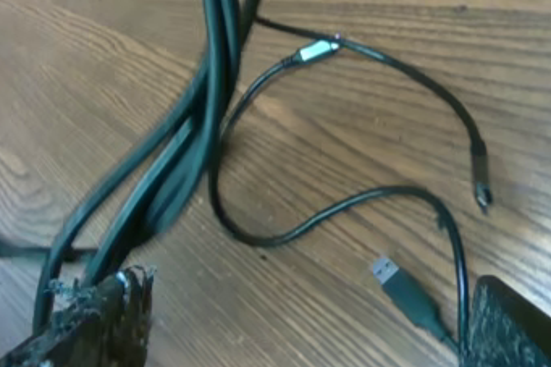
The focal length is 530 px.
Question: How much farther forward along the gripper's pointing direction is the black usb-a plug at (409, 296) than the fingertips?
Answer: 11.4 cm.

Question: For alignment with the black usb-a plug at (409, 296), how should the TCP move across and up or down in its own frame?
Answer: 4.2 cm to the right, 11.1 cm down.

